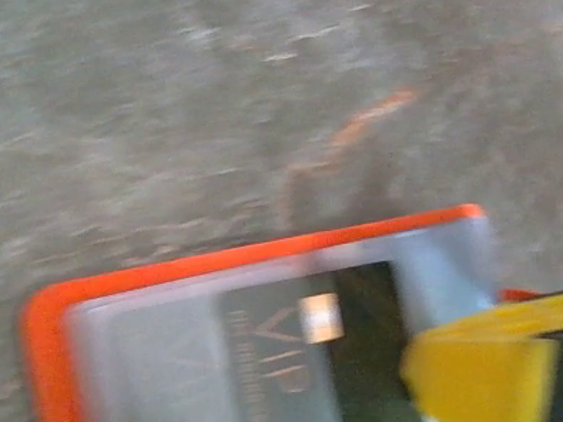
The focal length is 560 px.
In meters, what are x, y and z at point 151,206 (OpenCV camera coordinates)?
(-0.029, -0.001, 0.124)

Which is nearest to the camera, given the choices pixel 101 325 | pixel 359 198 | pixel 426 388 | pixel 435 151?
pixel 101 325

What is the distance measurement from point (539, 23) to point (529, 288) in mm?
150

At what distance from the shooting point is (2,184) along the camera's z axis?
10.5 centimetres

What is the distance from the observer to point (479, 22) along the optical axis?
254 mm

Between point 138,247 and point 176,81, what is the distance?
42 millimetres

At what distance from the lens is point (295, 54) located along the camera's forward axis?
0.549 ft

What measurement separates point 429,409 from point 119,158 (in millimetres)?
95

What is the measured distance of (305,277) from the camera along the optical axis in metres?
0.14

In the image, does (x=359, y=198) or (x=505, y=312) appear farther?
(x=359, y=198)

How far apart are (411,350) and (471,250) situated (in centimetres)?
5.0

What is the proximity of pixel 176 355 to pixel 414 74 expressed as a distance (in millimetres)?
142

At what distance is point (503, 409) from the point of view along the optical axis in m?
0.12

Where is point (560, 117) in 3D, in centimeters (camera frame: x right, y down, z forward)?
(14.6, -4.9, 29.6)

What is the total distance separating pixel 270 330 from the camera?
0.12 meters

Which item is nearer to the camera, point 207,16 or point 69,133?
point 69,133

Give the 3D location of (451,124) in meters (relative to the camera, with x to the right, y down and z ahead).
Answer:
(0.065, -0.033, 0.219)

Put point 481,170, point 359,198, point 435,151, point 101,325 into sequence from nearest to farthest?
1. point 101,325
2. point 359,198
3. point 435,151
4. point 481,170

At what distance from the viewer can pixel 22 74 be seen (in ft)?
0.37

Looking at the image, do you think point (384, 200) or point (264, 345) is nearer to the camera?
point (264, 345)

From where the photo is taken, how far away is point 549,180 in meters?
0.27

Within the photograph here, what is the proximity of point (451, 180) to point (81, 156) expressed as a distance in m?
0.14

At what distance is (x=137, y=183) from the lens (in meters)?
0.12
